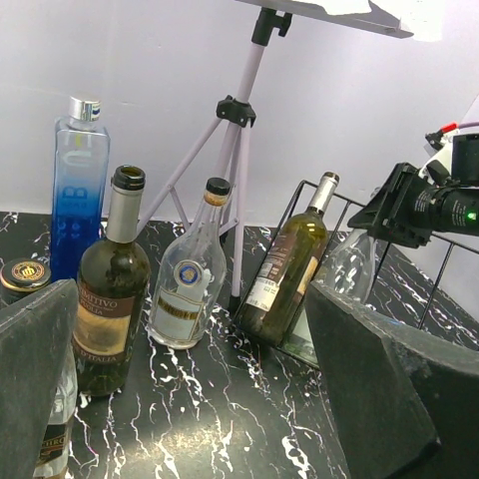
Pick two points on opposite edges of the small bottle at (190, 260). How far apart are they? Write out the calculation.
Actual size ≈ 8.4 cm
Edges: (164, 253), (225, 271)
Apparent size = √((225 - 164)² + (271 - 253)²) = 64 px
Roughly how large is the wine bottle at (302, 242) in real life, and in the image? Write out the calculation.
Actual size ≈ 28.7 cm
Edges: (255, 335), (337, 176)
Apparent size = √((337 - 255)² + (335 - 176)²) = 179 px
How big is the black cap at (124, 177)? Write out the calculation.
Actual size ≈ 2.7 cm
Edges: (113, 176), (144, 179)
Apparent size = √((144 - 113)² + (179 - 176)²) = 31 px
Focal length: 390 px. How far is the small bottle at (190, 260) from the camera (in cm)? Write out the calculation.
Depth = focal length × actual size / apparent size = 390 × 8.4 / 64 = 51.2 cm
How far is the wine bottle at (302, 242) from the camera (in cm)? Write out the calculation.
Depth = focal length × actual size / apparent size = 390 × 28.7 / 179 = 62.5 cm
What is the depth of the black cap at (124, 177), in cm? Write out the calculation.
Depth = focal length × actual size / apparent size = 390 × 2.7 / 31 = 34.0 cm
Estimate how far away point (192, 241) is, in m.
0.494
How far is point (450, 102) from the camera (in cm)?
88.7
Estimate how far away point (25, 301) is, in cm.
11.4
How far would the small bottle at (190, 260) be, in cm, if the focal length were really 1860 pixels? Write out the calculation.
Depth = focal length × actual size / apparent size = 1860 × 8.4 / 64 = 244.1 cm
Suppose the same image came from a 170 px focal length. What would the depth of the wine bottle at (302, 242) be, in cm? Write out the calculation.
Depth = focal length × actual size / apparent size = 170 × 28.7 / 179 = 27.3 cm
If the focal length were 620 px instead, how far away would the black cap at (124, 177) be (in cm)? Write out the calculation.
Depth = focal length × actual size / apparent size = 620 × 2.7 / 31 = 54.0 cm
